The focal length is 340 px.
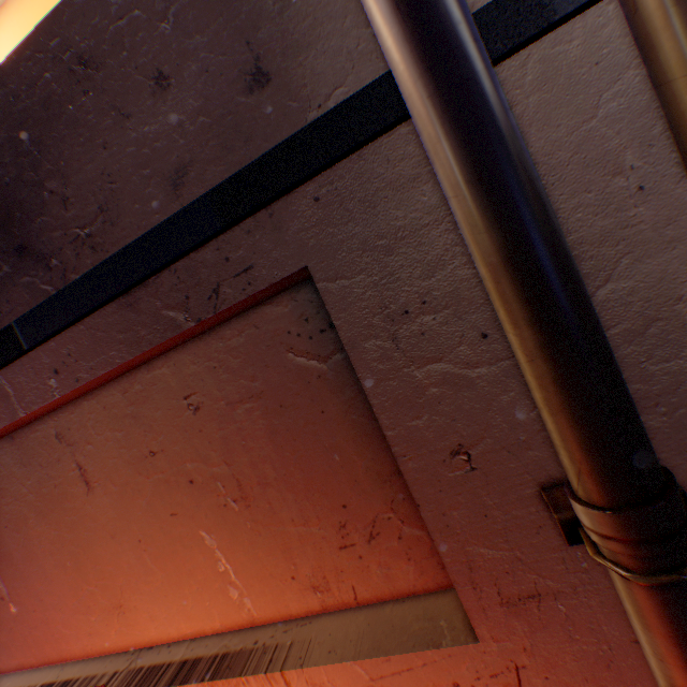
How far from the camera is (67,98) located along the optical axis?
1.42 meters

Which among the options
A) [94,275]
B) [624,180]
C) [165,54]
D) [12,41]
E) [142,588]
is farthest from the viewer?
[12,41]

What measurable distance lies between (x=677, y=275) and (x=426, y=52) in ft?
3.15

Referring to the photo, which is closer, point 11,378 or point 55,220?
point 55,220

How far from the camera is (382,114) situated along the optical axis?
115 cm

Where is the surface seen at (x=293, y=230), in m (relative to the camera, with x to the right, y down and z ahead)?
(-0.19, -0.42, 1.28)

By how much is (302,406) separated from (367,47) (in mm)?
1434

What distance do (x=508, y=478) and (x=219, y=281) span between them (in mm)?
1330

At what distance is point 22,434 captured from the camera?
87.2 inches

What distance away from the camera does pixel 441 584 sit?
1.68 metres

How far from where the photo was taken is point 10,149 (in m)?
1.53

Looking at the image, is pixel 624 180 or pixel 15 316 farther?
pixel 15 316

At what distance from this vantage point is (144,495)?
6.72ft

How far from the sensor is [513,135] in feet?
2.54

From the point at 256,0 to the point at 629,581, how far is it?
6.85ft

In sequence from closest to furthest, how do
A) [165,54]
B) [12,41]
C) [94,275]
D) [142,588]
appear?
[165,54]
[94,275]
[142,588]
[12,41]

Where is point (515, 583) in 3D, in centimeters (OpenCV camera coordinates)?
(65, 91, 130)

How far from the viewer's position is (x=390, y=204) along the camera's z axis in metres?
1.19

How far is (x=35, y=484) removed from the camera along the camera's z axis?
226 centimetres

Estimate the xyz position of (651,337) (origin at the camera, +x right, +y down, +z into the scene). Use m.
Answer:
(0.95, -0.02, 1.07)

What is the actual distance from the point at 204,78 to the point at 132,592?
2.86 meters

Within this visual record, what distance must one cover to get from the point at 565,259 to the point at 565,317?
0.44 feet

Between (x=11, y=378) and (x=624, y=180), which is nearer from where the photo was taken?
(x=624, y=180)
